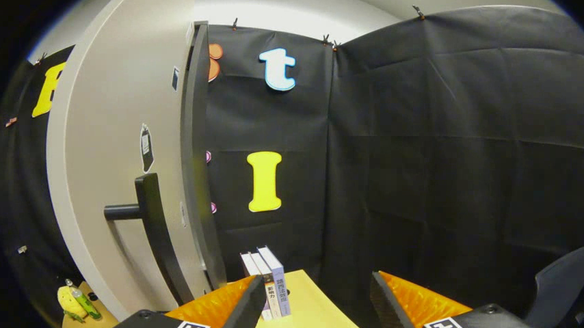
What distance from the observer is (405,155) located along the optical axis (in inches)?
31.23

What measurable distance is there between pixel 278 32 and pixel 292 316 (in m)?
1.44

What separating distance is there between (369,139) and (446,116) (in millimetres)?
390

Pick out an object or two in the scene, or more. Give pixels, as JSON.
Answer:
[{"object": "shoe cabinet door", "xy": [109, 154]}]

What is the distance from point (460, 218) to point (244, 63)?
3.772 ft

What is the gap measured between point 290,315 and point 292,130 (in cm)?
89.7

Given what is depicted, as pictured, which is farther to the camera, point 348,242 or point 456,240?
point 348,242

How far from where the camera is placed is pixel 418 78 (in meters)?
0.71

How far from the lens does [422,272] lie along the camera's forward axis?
2.206ft

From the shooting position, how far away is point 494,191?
470 millimetres

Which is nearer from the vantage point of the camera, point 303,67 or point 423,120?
point 423,120

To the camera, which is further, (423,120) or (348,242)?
(348,242)

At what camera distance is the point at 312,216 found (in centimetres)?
114.4

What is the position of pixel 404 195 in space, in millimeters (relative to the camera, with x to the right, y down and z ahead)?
(440, 135, 794)

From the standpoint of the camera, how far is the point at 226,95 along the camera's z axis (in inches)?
36.49

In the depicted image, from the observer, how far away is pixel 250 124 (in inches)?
38.66

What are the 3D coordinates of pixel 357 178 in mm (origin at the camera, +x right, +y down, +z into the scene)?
(309, 78, 1028)

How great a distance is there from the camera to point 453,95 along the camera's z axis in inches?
23.20
